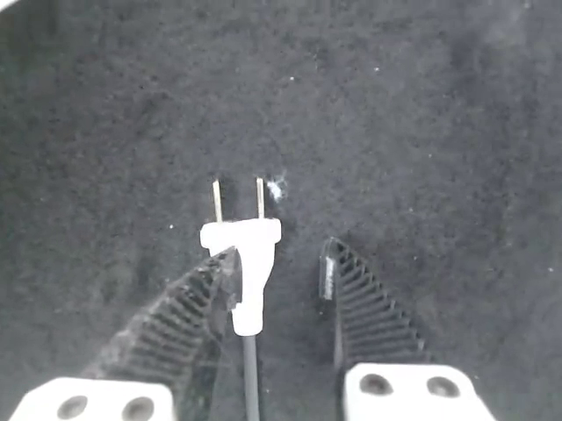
Depth reading at the white two-prong plug at column 244, row 251? Roughly 0.117 metres
Tell me if pixel column 70, row 368 is nearer to the camera than 0.09 metres. No
For this image, is the camera closer to pixel column 378, row 363 or not, when compared with pixel column 101, row 28? Yes
Depth estimate for pixel column 545, row 60, please. Roughly 0.120 metres
please estimate depth for pixel column 299, row 282 Roughly 0.131 metres
